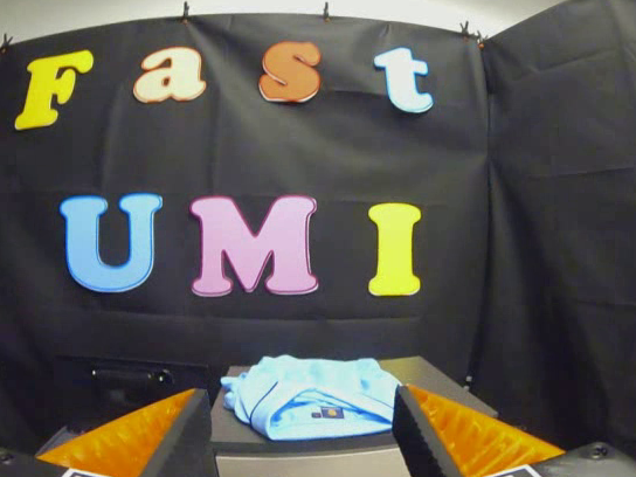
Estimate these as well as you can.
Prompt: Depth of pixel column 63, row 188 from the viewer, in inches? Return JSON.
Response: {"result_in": 38.9}

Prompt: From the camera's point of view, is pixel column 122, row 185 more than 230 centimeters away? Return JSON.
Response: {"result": false}

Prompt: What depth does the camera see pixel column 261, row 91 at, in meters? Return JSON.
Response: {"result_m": 1.097}

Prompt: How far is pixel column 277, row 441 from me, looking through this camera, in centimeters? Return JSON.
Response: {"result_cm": 40.5}

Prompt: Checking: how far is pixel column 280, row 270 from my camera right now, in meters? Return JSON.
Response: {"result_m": 1.077}

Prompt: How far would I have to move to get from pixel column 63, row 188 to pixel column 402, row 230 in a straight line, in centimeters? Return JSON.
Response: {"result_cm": 105.5}

